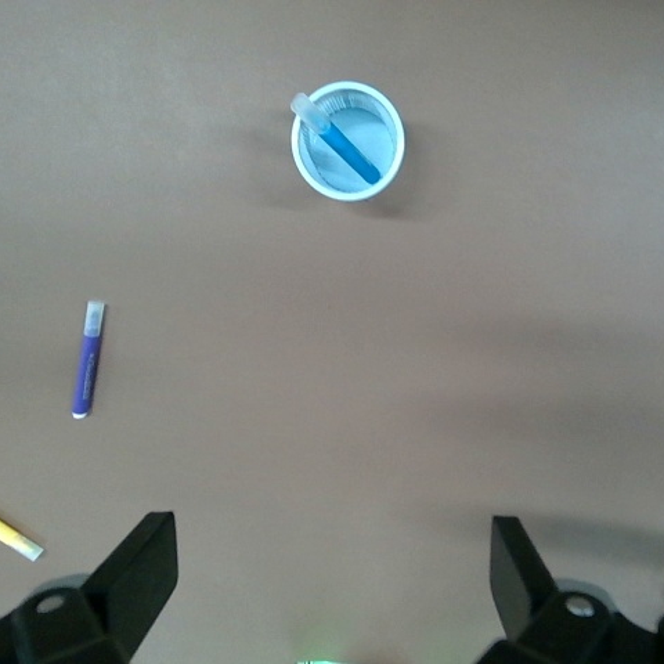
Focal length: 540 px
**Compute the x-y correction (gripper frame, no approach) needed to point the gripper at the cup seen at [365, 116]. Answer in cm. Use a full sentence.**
To center the cup seen at [365, 116] on the tool axis, the gripper moves 0.7 cm right and 22.3 cm up.

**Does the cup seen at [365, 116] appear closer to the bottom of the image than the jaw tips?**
No.

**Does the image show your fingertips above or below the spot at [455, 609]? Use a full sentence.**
In the image, the fingertips are above the spot at [455, 609].

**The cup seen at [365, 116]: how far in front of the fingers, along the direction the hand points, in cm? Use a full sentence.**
Ignoring sideways offset, the cup seen at [365, 116] is ahead of the fingertips along the gripper's pointing direction by 36.6 cm.

